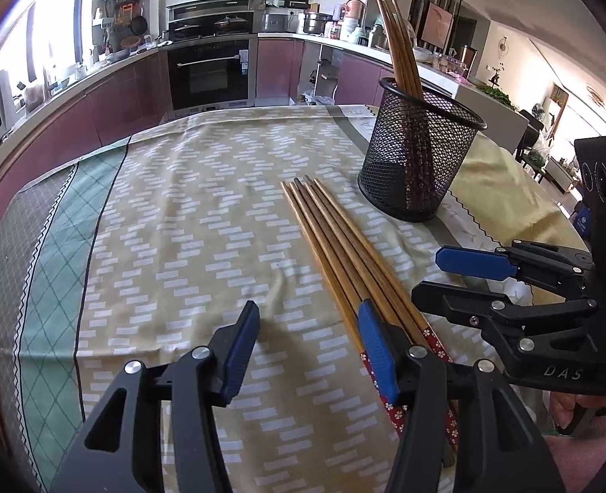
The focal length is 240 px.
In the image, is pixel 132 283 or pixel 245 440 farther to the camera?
pixel 132 283

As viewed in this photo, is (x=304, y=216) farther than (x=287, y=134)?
No

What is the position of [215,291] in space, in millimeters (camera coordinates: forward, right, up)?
(133, -51, -26)

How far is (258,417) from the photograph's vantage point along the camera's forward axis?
93 mm

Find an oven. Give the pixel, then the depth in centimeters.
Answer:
[210,76], 171.0 centimeters

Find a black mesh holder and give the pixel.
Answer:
(420, 155)

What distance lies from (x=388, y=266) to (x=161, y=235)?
161 millimetres

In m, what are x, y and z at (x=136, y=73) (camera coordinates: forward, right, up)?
(1.037, -1.156, 1.185)

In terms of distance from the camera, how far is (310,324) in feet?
0.418

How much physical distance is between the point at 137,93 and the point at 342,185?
1.794 metres

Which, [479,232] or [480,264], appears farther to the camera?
[479,232]

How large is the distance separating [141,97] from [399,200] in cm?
193.6

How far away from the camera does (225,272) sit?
0.142 m

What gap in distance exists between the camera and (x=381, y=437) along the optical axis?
0.291ft

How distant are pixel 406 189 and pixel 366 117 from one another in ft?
0.659

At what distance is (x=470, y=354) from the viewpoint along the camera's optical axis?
0.385ft

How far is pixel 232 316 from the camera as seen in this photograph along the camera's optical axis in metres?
0.125

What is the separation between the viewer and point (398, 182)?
169 millimetres

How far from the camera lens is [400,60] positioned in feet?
0.477
